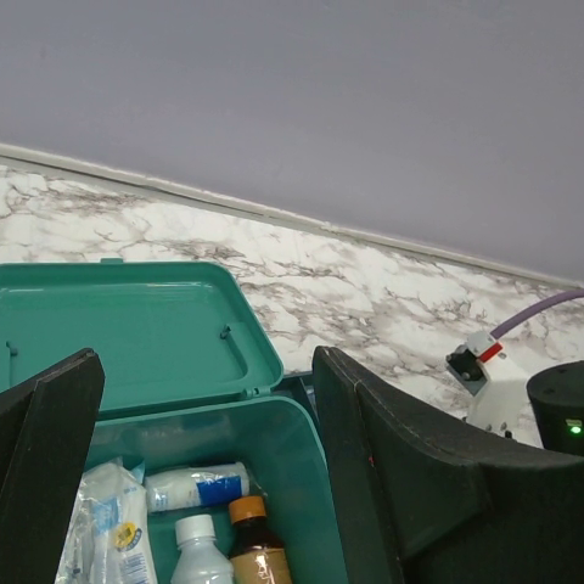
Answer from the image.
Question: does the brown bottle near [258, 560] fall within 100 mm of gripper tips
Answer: No.

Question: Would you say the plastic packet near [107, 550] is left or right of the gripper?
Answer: The lateral correction needed for the plastic packet near [107, 550] is to the left.

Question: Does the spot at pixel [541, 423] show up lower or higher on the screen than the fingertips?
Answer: In the camera image, the spot at pixel [541, 423] appears lower than the fingertips.

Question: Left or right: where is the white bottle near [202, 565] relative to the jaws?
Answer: With respect to the fingers, the white bottle near [202, 565] is located on the left.

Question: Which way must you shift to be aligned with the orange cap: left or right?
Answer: To line up with the orange cap, the gripper must shift right.

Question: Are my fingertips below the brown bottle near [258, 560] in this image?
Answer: No.

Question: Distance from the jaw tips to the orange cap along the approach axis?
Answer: The forward distance from the fingertips along the tool axis to the orange cap is 32 mm.

